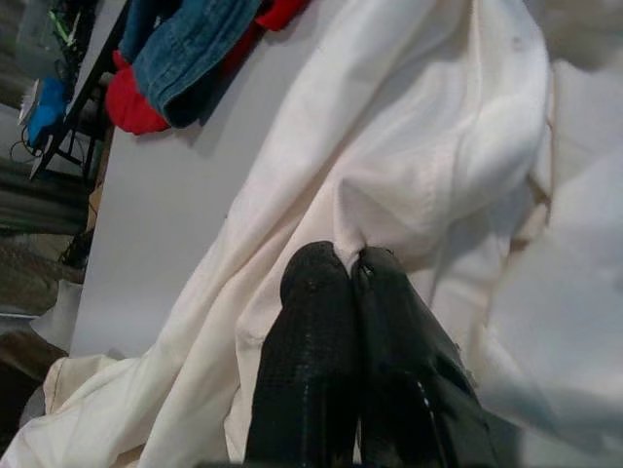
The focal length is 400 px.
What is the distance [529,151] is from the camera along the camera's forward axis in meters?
0.10

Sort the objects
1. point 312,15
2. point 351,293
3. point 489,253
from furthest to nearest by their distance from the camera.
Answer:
point 312,15 > point 489,253 > point 351,293

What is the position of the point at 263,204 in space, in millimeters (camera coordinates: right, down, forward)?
(-15, -9, 113)

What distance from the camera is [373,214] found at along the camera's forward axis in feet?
0.31

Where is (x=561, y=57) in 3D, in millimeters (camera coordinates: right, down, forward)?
(74, -53, 115)

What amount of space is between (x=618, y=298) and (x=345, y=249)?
0.06m

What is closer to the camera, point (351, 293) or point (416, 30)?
point (351, 293)

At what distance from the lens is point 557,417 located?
3.38 inches

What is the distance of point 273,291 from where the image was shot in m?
0.11

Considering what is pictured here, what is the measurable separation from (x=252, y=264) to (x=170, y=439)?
6.5cm

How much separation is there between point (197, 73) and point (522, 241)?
27.8 cm

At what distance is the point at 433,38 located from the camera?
11.3 centimetres

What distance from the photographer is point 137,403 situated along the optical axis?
5.93 inches

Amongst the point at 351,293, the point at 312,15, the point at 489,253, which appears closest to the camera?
the point at 351,293

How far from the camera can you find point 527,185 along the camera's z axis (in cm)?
10.4

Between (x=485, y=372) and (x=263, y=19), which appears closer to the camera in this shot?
(x=485, y=372)

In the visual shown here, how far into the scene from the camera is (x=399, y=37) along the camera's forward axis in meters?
0.11

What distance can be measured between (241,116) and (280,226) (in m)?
0.20

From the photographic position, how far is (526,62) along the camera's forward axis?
0.11m

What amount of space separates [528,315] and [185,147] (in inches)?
13.37

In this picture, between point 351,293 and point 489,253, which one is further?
point 489,253

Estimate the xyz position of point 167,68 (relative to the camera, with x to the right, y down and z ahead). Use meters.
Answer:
(-0.119, -0.136, 0.318)

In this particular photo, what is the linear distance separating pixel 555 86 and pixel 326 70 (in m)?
0.07
